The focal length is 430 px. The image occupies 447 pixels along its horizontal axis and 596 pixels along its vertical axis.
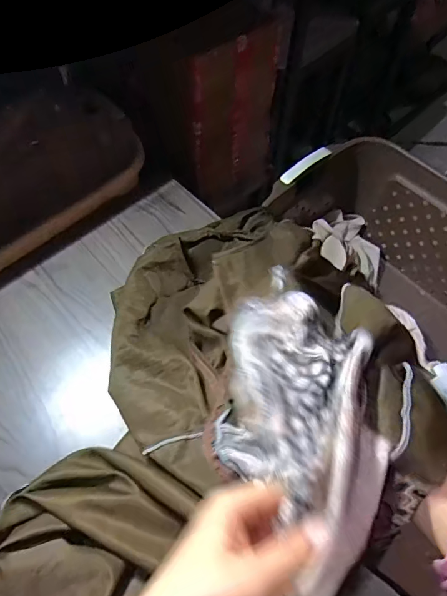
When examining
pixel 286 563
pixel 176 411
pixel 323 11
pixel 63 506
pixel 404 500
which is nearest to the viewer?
pixel 286 563

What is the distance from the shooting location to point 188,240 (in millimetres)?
707

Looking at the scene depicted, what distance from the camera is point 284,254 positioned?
0.623 m

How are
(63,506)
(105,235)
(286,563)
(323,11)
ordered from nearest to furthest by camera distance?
(286,563) < (63,506) < (105,235) < (323,11)

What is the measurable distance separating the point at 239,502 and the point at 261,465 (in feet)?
0.322

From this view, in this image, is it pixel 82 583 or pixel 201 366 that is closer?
pixel 82 583

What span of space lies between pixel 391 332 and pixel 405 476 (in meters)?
0.119

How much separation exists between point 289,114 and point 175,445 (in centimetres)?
88.1

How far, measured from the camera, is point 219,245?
71.6 cm

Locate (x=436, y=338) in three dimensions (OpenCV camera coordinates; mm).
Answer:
(494, 94, 1009)

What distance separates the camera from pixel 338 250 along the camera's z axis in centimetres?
89.6

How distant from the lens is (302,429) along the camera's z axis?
1.153ft

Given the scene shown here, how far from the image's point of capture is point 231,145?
884 millimetres

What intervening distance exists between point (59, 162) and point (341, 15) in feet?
2.558

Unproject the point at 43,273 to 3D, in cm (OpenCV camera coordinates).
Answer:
(-29.1, -3.9, 70.0)

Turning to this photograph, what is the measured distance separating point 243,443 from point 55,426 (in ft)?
0.963

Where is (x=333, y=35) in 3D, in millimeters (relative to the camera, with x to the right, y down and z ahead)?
(280, -668, 1105)

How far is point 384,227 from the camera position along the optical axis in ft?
3.237

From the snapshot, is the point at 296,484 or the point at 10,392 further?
the point at 10,392

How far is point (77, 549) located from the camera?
17.43 inches

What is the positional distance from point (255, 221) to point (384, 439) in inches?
19.34

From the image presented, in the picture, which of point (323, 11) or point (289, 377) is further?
point (323, 11)

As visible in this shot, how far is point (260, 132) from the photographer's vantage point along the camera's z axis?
95.3 centimetres
